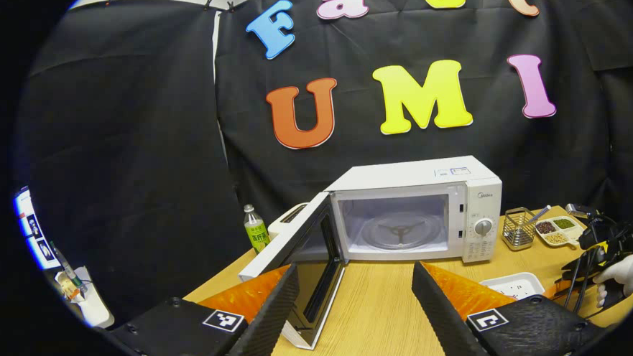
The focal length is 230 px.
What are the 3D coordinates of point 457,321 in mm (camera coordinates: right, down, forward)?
(54, 71, 65)

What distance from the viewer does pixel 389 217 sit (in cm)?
66.5

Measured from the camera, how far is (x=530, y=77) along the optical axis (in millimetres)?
480

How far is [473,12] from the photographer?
1.694ft

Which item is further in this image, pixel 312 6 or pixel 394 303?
pixel 312 6

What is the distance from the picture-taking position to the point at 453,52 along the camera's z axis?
615 millimetres

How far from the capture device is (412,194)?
0.444m

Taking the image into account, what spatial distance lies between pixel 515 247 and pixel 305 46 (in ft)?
3.503

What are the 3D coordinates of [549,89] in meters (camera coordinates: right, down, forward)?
(0.837, -0.374, 0.448)

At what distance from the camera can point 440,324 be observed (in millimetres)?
80

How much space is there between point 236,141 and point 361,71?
61.9 centimetres

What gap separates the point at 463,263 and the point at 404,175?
0.291 metres

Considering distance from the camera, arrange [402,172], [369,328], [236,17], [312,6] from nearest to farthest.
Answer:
[369,328] → [402,172] → [312,6] → [236,17]

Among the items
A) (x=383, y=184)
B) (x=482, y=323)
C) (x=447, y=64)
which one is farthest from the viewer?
(x=447, y=64)

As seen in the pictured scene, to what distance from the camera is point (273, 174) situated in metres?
0.949

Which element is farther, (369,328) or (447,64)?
(447,64)

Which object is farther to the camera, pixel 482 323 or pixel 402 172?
pixel 402 172

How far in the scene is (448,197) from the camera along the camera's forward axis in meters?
0.422

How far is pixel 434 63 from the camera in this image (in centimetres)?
65.5

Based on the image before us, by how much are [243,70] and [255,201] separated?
66.7 cm

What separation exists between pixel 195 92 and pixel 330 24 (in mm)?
664

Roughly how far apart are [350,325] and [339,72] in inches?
35.05

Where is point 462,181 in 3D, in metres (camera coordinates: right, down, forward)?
(0.289, 0.011, 0.393)
